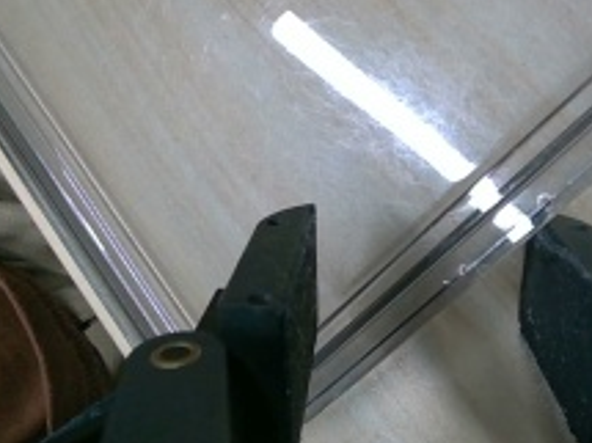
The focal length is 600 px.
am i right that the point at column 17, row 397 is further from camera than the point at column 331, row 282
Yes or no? yes
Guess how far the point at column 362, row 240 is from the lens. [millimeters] about 124 mm
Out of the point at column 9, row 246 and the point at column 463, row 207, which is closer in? the point at column 463, row 207
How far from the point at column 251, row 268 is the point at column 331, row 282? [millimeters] about 44 mm
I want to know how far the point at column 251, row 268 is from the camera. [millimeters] about 82 mm
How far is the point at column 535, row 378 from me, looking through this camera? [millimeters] about 108 mm
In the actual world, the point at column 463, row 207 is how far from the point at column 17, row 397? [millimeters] about 141 mm
